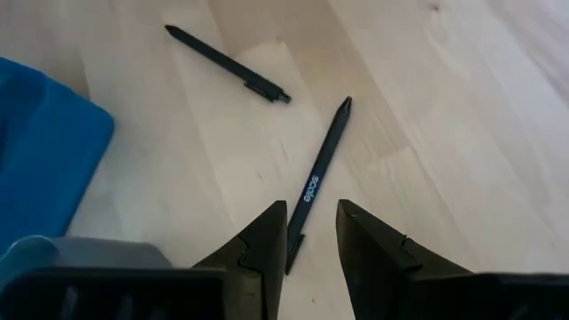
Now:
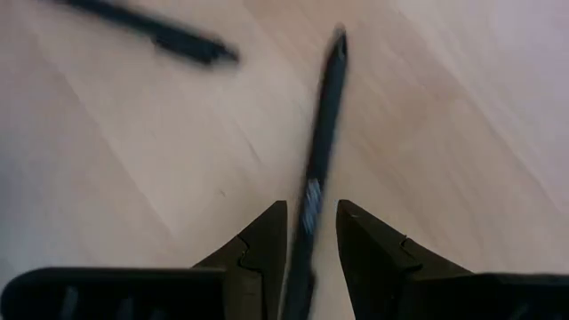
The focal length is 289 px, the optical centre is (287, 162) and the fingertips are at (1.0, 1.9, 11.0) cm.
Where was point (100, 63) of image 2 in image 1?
[209, 89]
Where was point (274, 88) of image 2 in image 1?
[305, 120]
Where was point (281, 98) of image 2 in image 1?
[308, 127]
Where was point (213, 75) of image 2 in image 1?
[274, 107]
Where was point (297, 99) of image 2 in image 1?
[317, 129]
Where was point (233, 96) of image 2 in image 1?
[281, 121]
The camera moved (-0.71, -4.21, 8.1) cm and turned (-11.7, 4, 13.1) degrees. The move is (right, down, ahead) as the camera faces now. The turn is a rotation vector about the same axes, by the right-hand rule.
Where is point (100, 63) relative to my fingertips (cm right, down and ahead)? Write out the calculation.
Same point in image 1: (209, 89)
Lens distortion: small
Corrected for the turn = (209, 89) rotated by (11.7, -4, -13.1) degrees = (157, 44)
Disparity in x = 157 - 100 = 57 px
Pixels from centre = 157 - 287 = -130 px
Depth = (focal length * move right - pixels from centre * move ahead) / disparity = (289 * (-0.71) - (-130) * 8.1) / 57 = (-205.19 - (-1053)) / 57 = 847.81 / 57 = 14.9 cm
Right of the camera: about -9.8 cm
Down from the camera: about -5.2 cm
Offset = (right, down, depth) - fingertips = (-9.8, -5.2, 14.9) - (1.0, 1.9, 11.0) = (-10.8, -7.1, 3.9) cm
Would the fingertips close on that exact spot? no
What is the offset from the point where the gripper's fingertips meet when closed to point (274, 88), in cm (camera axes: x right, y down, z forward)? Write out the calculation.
Same point in image 1: (305, 120)
Lens distortion: small
Corrected for the turn = (305, 120) rotated by (11.7, -4, -13.1) degrees = (268, 57)
Disparity in y = 57 - 88 = -31 px
Pixels from centre = 57 - 162 = -105 px
Depth = (focal length * move down - pixels from centre * move ahead) / disparity = (289 * (-4.21) - (-105) * 8.1) / (-31) = (-1216.69 - (-850.5)) / (-31) = -366.19 / (-31) = 11.8 cm
Right of the camera = (x - centre x) * depth / focal length = (274 - 287) * 11.8 / 289 = -0.5 cm
Down from the camera = (y - centre y) * depth / focal length = (88 - 162) * 11.8 / 289 = -3.0 cm
Offset = (right, down, depth) - fingertips = (-0.5, -3.0, 11.8) - (1.0, 1.9, 11.0) = (-1.5, -4.9, 0.8) cm
Would the fingertips close on that exact spot? no
